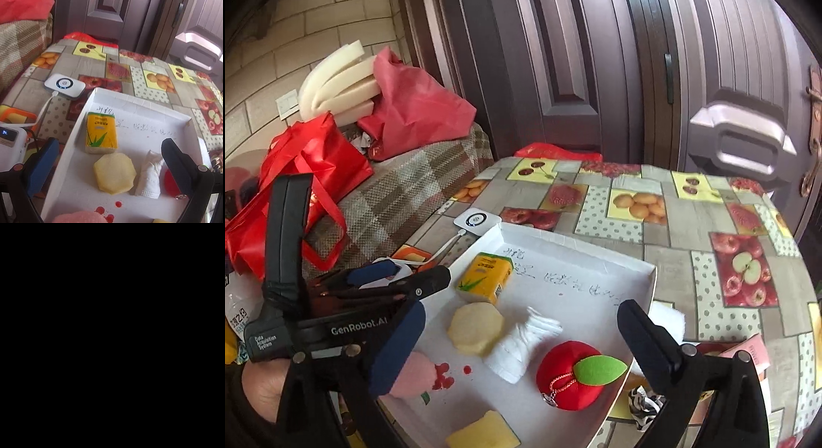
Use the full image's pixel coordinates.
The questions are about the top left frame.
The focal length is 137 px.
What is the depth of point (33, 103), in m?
0.269
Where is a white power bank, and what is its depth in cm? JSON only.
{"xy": [3, 148], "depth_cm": 15.3}
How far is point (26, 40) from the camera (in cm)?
37.0
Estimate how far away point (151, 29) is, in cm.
64.3
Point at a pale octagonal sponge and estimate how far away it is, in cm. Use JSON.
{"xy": [114, 173], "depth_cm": 18.5}
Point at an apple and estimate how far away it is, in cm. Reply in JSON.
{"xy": [169, 181], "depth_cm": 18.4}
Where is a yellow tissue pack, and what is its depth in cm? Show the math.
Position in the image: (101, 133)
Edge pixels: (86, 132), (116, 134)
Size in the image = sqrt((116 - 86)**2 + (134 - 132)**2) = 30 px
Actual size ~ 5.1 cm
Depth = focal length * actual size / size in the image = 137 * 5.1 / 30 = 23.3 cm
